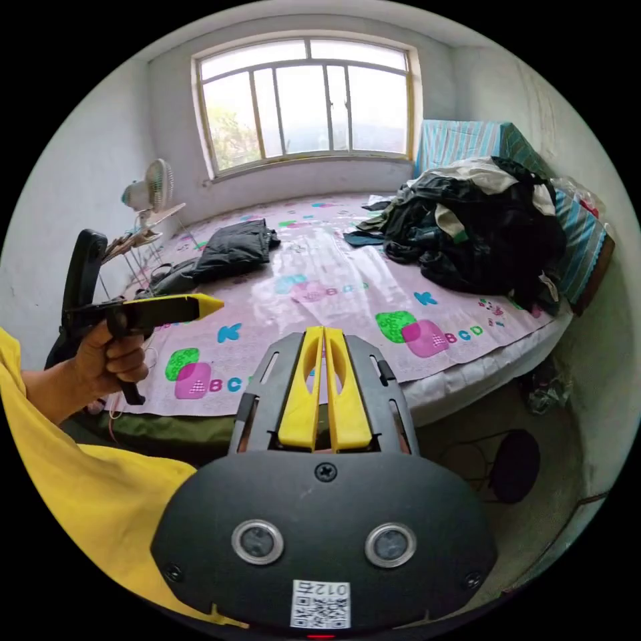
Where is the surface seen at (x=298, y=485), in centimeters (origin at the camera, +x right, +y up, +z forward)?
(-0.6, -4.3, 4.0)

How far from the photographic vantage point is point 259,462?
4.5 centimetres

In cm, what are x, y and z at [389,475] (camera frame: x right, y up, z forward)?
(2.0, -4.3, 4.2)

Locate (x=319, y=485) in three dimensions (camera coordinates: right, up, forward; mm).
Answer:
(-1, -43, 41)

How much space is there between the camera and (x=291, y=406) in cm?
6.9

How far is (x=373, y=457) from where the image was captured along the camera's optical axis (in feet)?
0.156

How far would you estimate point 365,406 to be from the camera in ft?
0.230

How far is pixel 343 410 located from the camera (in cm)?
6.8

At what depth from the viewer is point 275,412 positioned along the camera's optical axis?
0.216 ft

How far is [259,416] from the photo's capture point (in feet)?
0.209

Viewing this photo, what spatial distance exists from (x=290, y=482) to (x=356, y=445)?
2.6 cm

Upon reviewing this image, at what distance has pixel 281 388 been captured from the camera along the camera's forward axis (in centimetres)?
7.6

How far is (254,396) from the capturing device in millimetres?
72
